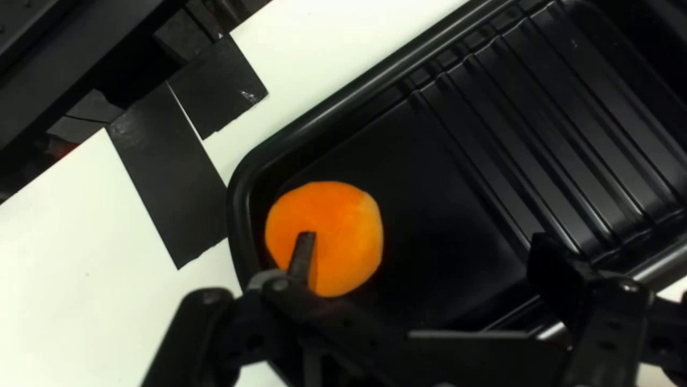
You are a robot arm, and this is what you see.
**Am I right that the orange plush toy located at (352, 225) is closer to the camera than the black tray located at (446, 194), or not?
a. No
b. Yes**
b

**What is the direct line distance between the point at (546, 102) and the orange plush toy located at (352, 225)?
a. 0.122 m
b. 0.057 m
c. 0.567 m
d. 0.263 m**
a

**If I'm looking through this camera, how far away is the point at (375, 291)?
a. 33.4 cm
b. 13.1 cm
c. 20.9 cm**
c

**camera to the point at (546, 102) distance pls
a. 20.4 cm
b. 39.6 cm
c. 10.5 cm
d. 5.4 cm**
a

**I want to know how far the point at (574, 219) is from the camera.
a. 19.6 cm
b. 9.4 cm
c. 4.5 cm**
a

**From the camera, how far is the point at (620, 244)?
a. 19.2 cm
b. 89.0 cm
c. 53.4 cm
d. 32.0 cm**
a

